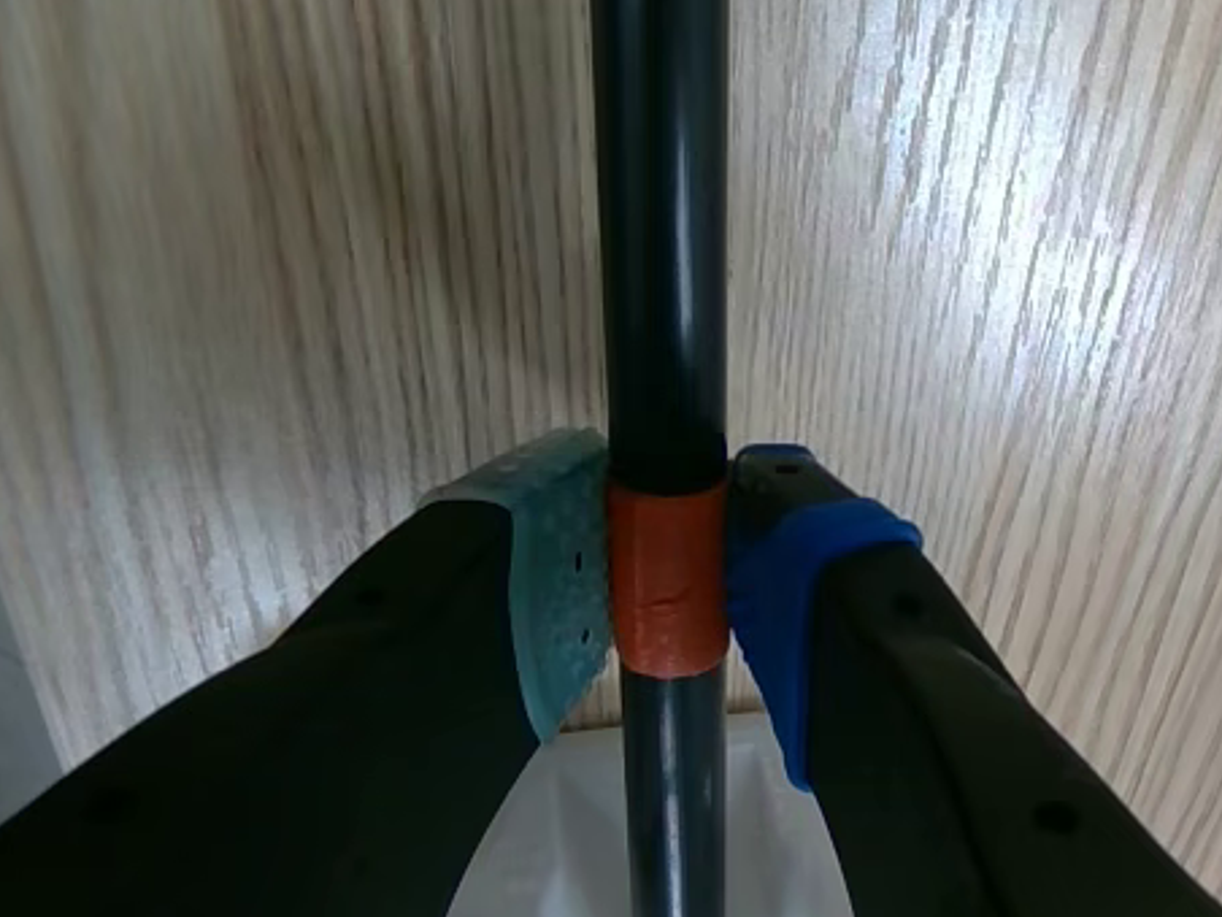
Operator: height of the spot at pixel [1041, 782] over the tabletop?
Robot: Approximately 7.1 cm
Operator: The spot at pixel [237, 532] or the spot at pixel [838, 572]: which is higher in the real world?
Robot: The spot at pixel [838, 572]
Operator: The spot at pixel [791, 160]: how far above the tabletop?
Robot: Approximately 0.0 cm
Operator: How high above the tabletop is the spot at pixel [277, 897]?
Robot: Approximately 6.7 cm
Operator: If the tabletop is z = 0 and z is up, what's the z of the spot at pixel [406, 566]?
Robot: Approximately 4.0 cm
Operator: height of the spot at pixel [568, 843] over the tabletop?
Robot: Approximately 1.6 cm
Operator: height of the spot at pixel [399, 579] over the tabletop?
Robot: Approximately 4.2 cm
